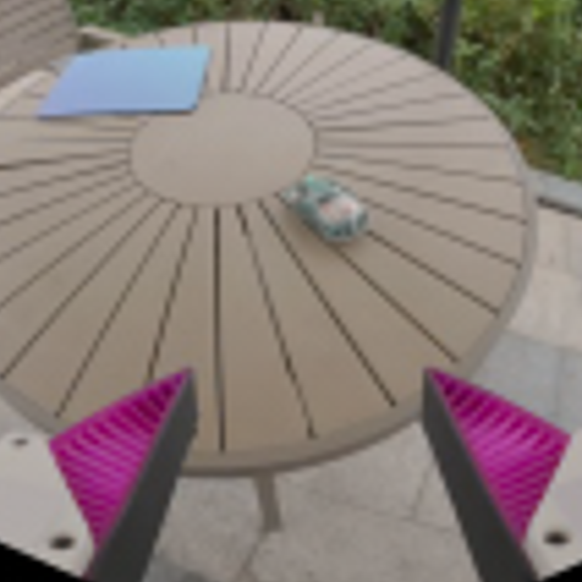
> Depth-wise, which is further back, point x=249, y=513 or point x=222, y=19?
Point x=222, y=19.
> Report the depth value at point x=150, y=310.
About 44.4 centimeters.
> how far away is point x=387, y=19 from the camera in this shot
About 162.7 centimeters.
> In terms of distance to the camera, which is greater: point x=376, y=480 or point x=134, y=271?
Point x=376, y=480.
> What's the camera's distance to point x=310, y=222?
About 50.9 centimeters.
> Please compute the straight-line distance between point x=222, y=19 and point x=249, y=513.
About 203.8 centimeters.
> Estimate the distance that separates point x=376, y=480 and point x=387, y=19.
About 161.4 centimeters.
